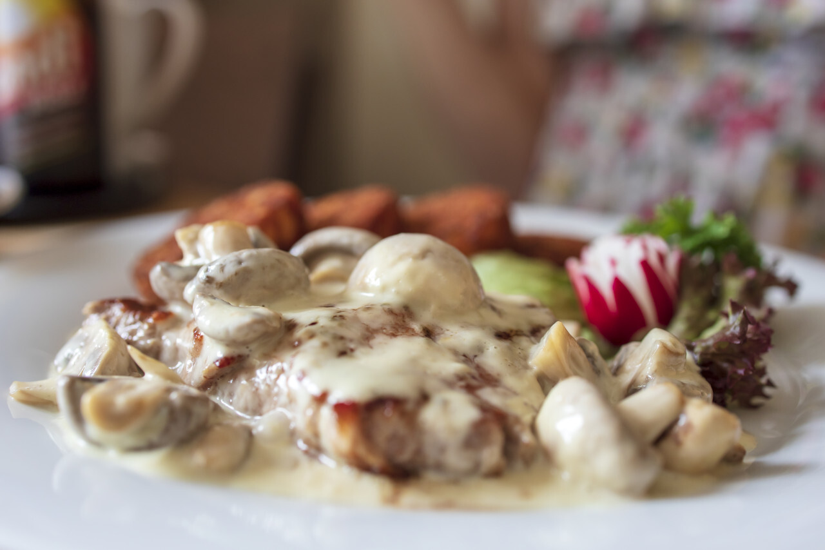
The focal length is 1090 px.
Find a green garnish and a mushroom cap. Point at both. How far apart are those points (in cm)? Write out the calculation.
Green garnish: at (700, 235), depth ≈ 39.1 cm
Mushroom cap: at (419, 274), depth ≈ 29.3 cm
Offset in the image plane ≈ 10.2 cm
Depth offset = 39.1 - 29.3 = 9.8 cm
Straight-line distance = √(offset in the image plane² + depth offset²) = √(10.2² + 9.8²) = 14.1 cm
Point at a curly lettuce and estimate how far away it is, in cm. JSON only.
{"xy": [719, 298], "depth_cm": 37.1}
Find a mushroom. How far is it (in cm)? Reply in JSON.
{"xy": [131, 411], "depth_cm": 25.3}
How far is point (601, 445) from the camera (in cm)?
24.9
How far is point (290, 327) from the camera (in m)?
0.277
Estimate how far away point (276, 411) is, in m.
0.268
